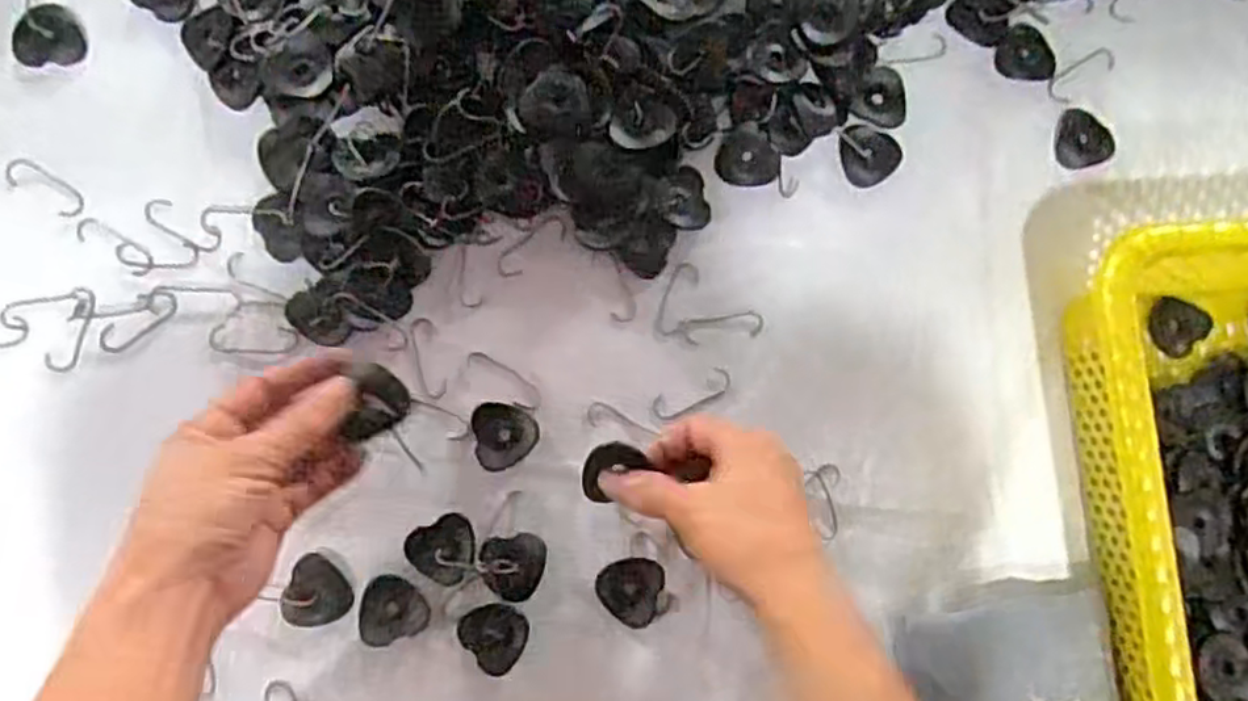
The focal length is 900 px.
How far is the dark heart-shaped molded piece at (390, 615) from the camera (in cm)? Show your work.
Edge pixels: (358, 610), (431, 610)
True size ≈ 3.7 cm
Size in pixels = 431 - 358 = 73 px
Depth = focal length · true size / size in pixels = 900 · 3.7 / 73 = 45.6 cm
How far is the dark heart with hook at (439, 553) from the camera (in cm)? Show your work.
Edge pixels: (447, 513), (446, 586)
True size ≈ 3.8 cm
Size in pixels = √((447 - 446)² + (586 - 513)²) = 73 px
Depth = focal length · true size / size in pixels = 900 · 3.8 / 73 = 46.8 cm
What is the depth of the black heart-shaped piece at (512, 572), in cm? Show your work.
Edge pixels: (519, 532), (519, 602)
True size ≈ 3.7 cm
Size in pixels = 602 - 532 = 70 px
Depth = focal length · true size / size in pixels = 900 · 3.7 / 70 = 47.6 cm
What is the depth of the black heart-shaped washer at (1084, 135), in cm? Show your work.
Edge pixels: (1080, 108), (1080, 169)
True size ≈ 3.6 cm
Size in pixels = 169 - 108 = 61 px
Depth = focal length · true size / size in pixels = 900 · 3.6 / 61 = 53.1 cm
